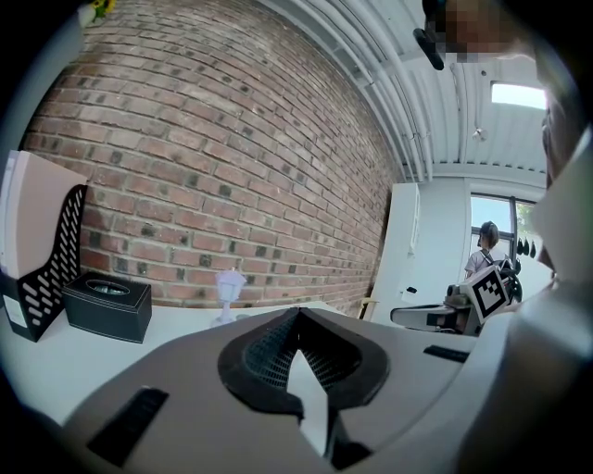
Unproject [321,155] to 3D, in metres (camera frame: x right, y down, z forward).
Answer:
(0.129, -0.419, 0.658)

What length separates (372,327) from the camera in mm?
72

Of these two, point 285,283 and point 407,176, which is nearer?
point 285,283

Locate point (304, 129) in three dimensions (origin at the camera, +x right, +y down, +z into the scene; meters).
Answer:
(0.039, -0.516, 0.571)

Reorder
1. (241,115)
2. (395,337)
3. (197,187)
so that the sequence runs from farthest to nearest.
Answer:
(241,115) → (197,187) → (395,337)

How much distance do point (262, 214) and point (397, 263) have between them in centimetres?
129.5

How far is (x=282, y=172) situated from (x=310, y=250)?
15.40 inches

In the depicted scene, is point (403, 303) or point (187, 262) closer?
point (187, 262)

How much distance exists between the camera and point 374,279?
4.630 feet

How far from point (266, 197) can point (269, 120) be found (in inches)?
12.69

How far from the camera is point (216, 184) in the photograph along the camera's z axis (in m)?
0.40

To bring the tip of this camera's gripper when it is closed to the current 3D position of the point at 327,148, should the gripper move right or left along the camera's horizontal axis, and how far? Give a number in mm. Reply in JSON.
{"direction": "right", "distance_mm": 165}

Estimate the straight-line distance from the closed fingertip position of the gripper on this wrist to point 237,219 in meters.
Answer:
0.42

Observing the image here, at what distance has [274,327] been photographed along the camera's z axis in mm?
78

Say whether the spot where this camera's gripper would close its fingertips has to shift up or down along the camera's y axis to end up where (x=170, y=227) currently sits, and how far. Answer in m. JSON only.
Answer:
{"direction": "up", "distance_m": 0.081}

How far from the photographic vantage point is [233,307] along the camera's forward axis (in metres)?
0.47

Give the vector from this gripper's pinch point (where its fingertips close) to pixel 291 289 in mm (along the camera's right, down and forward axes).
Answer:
(-31, 203, 541)

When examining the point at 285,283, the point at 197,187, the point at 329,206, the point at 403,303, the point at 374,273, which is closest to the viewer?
the point at 197,187

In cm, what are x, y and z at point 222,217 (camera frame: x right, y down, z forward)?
(-24.0, -6.4, 42.4)

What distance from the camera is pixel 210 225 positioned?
1.321 feet

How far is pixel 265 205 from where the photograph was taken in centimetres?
51.4

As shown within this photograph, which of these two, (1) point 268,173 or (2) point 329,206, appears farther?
(2) point 329,206

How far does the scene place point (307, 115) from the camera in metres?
0.57

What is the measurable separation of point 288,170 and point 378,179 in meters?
1.05

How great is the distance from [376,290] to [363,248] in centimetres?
50.9

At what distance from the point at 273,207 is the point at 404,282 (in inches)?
82.56

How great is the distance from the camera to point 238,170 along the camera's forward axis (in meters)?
0.43
